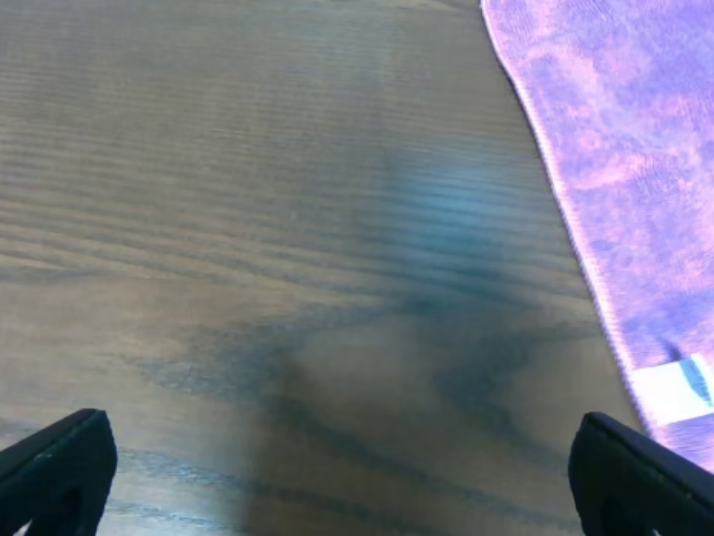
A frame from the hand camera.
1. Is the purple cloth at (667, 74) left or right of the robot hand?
right
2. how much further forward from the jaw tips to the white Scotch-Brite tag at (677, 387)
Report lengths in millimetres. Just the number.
83
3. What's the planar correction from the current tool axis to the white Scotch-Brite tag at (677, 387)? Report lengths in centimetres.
right 13.5 and down 5.9
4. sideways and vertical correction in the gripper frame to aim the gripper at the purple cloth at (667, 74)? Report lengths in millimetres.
right 179 and up 45
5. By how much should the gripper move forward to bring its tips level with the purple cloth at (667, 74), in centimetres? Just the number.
21.6
